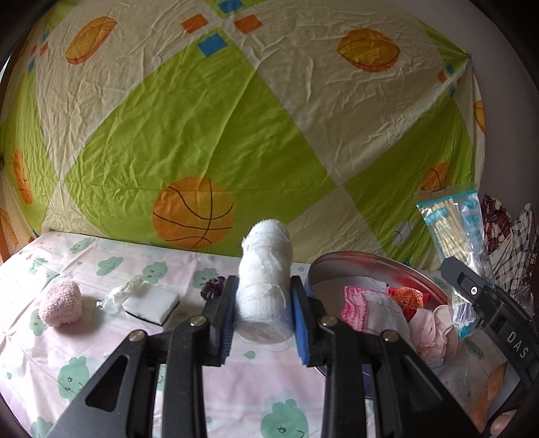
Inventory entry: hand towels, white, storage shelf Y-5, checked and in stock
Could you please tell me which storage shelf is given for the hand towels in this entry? The hand towels are listed on storage shelf Y-5.
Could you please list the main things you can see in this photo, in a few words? Rolled cloths, a round bowl, a clear packet, patterned sheets
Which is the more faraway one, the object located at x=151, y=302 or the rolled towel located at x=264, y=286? the object located at x=151, y=302
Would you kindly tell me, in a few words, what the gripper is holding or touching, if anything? A white rolled cloth
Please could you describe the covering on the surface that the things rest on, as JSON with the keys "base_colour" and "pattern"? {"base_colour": "pale pink", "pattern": "green shapes"}
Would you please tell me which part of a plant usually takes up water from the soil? The roots usually take up water from the soil.
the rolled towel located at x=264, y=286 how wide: 0.027 m
